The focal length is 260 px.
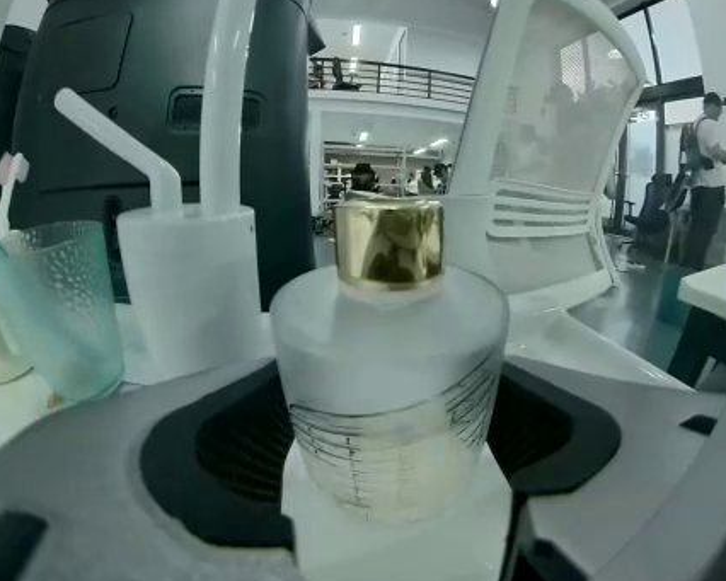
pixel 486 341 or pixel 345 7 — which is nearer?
pixel 486 341

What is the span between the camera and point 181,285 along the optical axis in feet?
0.289

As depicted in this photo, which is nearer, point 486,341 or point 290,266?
point 486,341

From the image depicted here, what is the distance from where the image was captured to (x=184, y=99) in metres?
0.239

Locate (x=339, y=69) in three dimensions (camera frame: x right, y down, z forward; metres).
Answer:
(-0.610, -4.593, 4.134)

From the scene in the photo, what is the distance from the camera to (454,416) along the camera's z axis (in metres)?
0.078

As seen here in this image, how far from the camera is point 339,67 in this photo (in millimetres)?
4115

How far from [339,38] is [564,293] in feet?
21.181

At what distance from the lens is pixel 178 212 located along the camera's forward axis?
0.279ft

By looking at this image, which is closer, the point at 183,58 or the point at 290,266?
the point at 183,58

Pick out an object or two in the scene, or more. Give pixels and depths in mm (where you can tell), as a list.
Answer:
- cup (58,312)
- bottle (387,380): 70 mm
- faucet (234,5)

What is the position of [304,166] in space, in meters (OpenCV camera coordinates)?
(-0.105, -0.208, 0.399)

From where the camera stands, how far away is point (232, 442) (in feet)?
0.266

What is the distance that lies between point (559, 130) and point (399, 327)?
428mm

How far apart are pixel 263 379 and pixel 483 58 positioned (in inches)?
14.61

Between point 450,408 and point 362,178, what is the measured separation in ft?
17.321

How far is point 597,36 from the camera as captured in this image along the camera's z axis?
160 mm

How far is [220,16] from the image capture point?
0.178 feet
